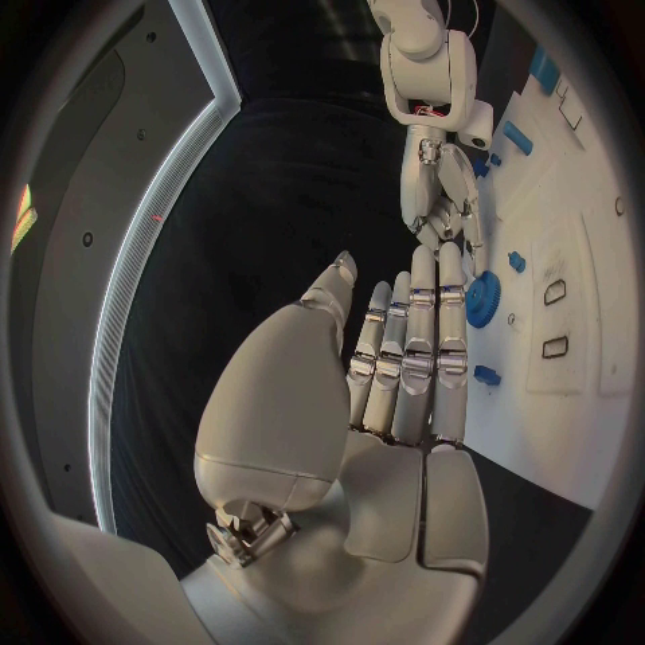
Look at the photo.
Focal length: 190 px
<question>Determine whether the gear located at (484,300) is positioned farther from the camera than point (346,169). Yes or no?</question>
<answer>no</answer>
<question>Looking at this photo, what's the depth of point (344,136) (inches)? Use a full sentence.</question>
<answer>Point (344,136) has a depth from the camera of 29.3 inches.</answer>
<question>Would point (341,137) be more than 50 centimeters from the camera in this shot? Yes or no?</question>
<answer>yes</answer>
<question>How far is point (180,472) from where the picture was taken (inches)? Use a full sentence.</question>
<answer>In this image, the depth of point (180,472) is roughly 20.9 inches.</answer>
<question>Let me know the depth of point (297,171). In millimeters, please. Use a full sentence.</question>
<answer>The estimated depth of point (297,171) from the camera is 733 millimeters.</answer>
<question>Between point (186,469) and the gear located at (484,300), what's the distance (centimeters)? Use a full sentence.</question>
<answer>The real-world distance between point (186,469) and the gear located at (484,300) is approximately 99.6 centimeters.</answer>
